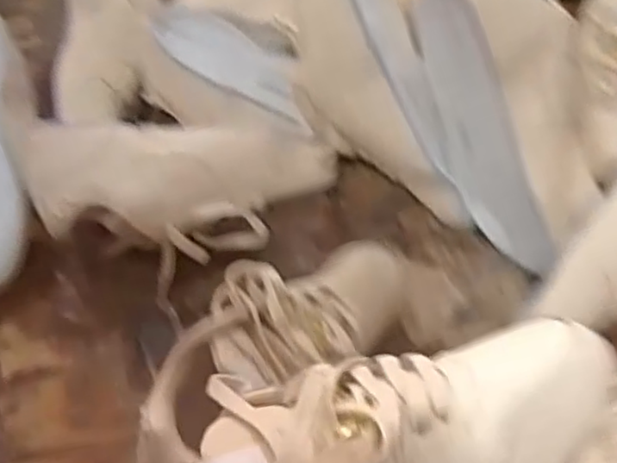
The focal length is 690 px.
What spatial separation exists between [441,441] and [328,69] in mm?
355

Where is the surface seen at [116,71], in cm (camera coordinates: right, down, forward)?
(-16.9, -14.0, 61.3)

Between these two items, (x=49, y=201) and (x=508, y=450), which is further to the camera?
(x=49, y=201)

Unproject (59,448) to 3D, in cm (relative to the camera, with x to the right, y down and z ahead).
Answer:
(-17.9, 15.6, 48.9)

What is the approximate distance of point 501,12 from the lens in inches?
19.66

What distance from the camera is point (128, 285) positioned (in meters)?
0.578

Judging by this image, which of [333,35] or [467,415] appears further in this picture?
[333,35]

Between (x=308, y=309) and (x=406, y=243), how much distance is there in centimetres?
17.5

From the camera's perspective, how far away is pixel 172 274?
572mm

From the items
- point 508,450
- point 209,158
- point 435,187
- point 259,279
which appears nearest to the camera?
point 508,450

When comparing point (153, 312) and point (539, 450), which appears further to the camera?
point (153, 312)

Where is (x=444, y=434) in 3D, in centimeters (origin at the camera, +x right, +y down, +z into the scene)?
(5.6, 8.4, 28.3)

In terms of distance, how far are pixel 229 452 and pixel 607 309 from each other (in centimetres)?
34.4

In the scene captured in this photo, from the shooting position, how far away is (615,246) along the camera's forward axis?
1.673ft

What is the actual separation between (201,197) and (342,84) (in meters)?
0.146

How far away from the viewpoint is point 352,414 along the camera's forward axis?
0.964 ft

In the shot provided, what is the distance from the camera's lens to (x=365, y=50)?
0.533 m

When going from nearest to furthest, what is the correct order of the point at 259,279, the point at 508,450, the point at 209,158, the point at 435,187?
1. the point at 508,450
2. the point at 259,279
3. the point at 209,158
4. the point at 435,187

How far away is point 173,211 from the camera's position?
520mm

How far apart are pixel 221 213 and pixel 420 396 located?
0.276m

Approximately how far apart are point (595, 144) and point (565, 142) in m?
0.106

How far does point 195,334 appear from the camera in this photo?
447 mm

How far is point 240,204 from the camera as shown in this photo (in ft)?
1.794
